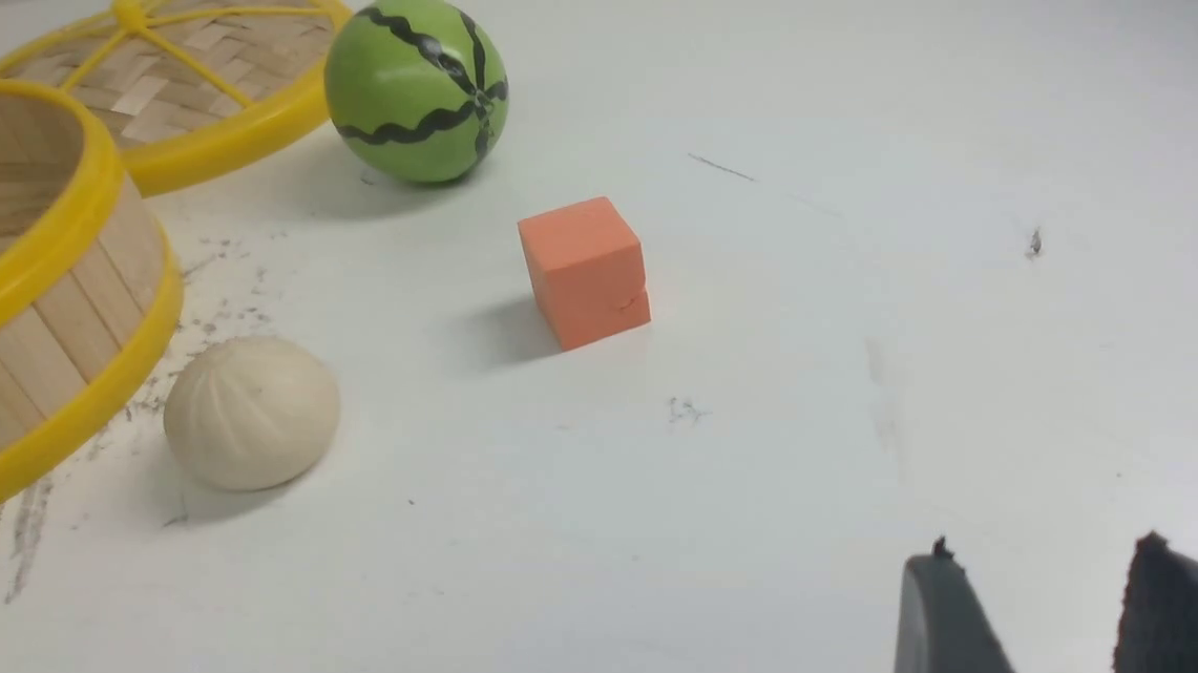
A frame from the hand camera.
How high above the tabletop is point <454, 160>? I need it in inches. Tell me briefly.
Relative to the tabletop, the height of point <454, 160> is 0.8 in.

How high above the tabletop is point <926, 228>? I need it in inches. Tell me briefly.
Measured up from the tabletop, point <926, 228> is at 0.0 in.

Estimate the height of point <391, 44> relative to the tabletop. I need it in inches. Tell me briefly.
Relative to the tabletop, the height of point <391, 44> is 2.7 in.

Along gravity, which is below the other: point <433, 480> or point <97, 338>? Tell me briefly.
The one that's lower is point <433, 480>.

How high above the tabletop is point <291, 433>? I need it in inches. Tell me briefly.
Point <291, 433> is 0.9 in above the tabletop.

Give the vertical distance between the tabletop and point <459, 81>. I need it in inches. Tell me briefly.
Point <459, 81> is 2.1 in above the tabletop.

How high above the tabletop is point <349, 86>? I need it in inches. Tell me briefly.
Point <349, 86> is 2.2 in above the tabletop.

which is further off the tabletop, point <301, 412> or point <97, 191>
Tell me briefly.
The one that's higher is point <97, 191>.

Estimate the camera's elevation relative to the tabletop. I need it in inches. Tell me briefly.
The camera is 8.8 in above the tabletop.

